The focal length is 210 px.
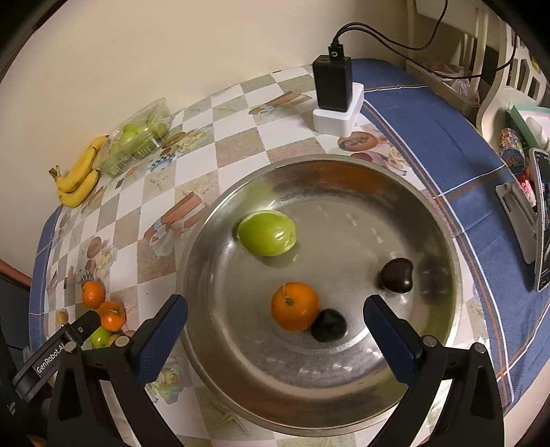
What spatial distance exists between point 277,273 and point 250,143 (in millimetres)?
181

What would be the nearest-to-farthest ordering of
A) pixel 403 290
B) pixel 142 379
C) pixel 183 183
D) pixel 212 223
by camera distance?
pixel 142 379 → pixel 403 290 → pixel 212 223 → pixel 183 183

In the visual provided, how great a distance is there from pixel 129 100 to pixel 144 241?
351 millimetres

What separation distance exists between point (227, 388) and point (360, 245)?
162mm

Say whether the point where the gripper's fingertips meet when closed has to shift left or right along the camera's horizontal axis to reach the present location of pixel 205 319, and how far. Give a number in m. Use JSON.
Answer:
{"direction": "left", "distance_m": 0.061}

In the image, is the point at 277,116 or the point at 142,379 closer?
the point at 142,379

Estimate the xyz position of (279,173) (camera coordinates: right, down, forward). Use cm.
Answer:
(0.5, -6.0, 19.4)

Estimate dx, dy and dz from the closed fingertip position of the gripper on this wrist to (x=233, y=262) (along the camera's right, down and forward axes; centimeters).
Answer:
(-3.9, -1.2, 6.6)

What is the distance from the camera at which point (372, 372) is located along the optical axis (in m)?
0.13

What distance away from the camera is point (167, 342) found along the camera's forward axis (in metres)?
0.08

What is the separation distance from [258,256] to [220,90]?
382mm

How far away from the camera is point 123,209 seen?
279mm

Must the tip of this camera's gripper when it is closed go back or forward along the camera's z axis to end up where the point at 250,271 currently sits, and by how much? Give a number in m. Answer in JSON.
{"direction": "forward", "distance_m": 0.060}

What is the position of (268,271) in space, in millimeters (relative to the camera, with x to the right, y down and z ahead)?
(-5, 31, 186)

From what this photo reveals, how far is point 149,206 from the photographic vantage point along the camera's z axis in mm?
264

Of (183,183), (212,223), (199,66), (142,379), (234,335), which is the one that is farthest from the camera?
(199,66)

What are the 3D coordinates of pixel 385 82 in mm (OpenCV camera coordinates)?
(210, -291, 277)

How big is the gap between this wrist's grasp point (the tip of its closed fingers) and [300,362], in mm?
71

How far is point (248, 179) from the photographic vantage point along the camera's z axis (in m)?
0.19

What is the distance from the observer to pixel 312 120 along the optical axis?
0.852 ft

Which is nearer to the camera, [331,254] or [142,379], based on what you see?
[142,379]

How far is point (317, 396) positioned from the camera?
128mm

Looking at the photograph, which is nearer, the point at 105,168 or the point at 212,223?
the point at 212,223

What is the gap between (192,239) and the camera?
0.18m

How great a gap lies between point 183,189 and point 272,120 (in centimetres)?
16.1

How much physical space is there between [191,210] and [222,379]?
0.19 meters

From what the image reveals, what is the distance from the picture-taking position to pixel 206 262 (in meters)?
0.18
